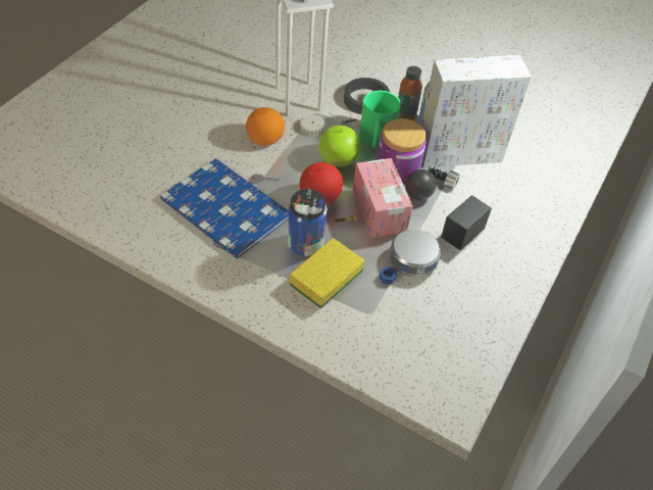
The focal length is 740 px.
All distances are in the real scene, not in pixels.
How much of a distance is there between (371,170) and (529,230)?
1.005 feet

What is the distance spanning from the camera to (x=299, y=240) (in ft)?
4.08

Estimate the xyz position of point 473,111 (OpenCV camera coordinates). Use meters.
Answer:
(0.267, -0.241, 1.346)

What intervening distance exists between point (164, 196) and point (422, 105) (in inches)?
21.05

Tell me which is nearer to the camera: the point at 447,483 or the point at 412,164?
the point at 412,164

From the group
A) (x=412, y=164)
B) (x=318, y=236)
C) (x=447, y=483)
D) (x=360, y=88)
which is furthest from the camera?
(x=447, y=483)

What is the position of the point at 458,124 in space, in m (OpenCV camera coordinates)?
(0.242, -0.222, 1.364)

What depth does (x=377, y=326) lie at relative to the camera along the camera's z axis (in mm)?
1199

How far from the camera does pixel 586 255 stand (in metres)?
2.19

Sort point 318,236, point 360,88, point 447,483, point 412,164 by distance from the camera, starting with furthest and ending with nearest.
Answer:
point 447,483 > point 360,88 > point 412,164 > point 318,236

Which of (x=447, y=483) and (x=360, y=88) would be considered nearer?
(x=360, y=88)

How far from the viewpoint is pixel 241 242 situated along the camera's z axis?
4.194 feet

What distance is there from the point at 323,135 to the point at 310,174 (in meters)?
0.11

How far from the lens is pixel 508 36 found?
1.74 meters

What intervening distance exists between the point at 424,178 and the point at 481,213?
123 millimetres

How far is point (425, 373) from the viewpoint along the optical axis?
1.15m

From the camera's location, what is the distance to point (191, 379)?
1.85 metres

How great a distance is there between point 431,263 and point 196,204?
0.43 meters

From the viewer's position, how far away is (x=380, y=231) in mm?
1307

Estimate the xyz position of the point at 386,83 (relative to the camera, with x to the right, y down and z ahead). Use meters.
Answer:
(0.129, -0.350, 1.602)

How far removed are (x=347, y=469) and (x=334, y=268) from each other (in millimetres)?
691

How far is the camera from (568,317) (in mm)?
2040
